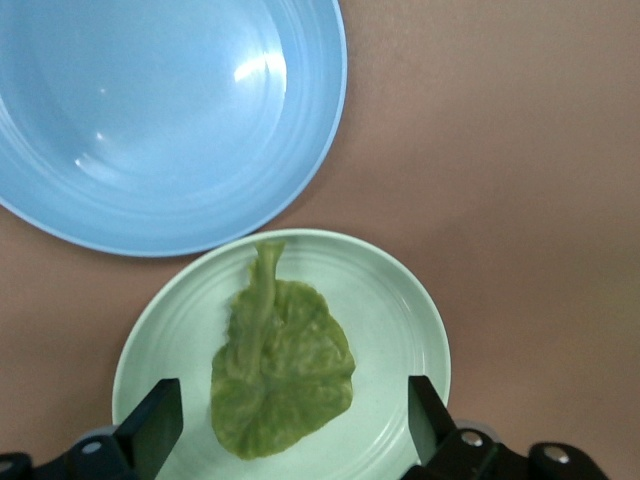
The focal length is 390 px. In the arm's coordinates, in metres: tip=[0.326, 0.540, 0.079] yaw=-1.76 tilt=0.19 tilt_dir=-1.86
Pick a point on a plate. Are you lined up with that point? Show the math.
Plate: pixel (387, 315)
Going straight down, the gripper lands at: (281, 328)
Error right in the image ≈ 0.066 m
Error up in the image ≈ 0.002 m
Image right, in the arm's axes = (cos(yaw), sin(yaw)) = (cos(-1.76), sin(-1.76)) = (-0.188, -0.982)
Image up, in the arm's axes = (-sin(yaw), cos(yaw)) = (0.982, -0.188)
Move = error right × image right + error up × image up = 0.066 × (-0.188, -0.982) + 0.002 × (0.982, -0.188) = (-0.010, -0.065) m
New position = tip + move = (0.326, 0.540) + (-0.010, -0.065) = (0.316, 0.475) m
Length of the move = √((-0.010)² + (-0.065)²) = 0.066 m
Lined up (within 0.02 m)? 0.066 ≥ 0.02, so no
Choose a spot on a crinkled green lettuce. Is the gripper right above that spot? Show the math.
Crinkled green lettuce: pixel (285, 365)
Going straight down, the gripper lands at: (281, 328)
Error right in the image ≈ 0.002 m
Error up in the image ≈ -0.022 m
Image right, in the arm's axes = (cos(yaw), sin(yaw)) = (cos(-1.76), sin(-1.76)) = (-0.188, -0.982)
Image up, in the arm's axes = (-sin(yaw), cos(yaw)) = (0.982, -0.188)
Move = error right × image right + error up × image up = 0.002 × (-0.188, -0.982) + (-0.022) × (0.982, -0.188) = (-0.022, 0.002) m
New position = tip + move = (0.326, 0.540) + (-0.022, 0.002) = (0.304, 0.542) m
Length of the move = √((-0.022)² + 0.002²) = 0.022 m
Lined up (within 0.02 m)? 0.022 ≥ 0.02, so no
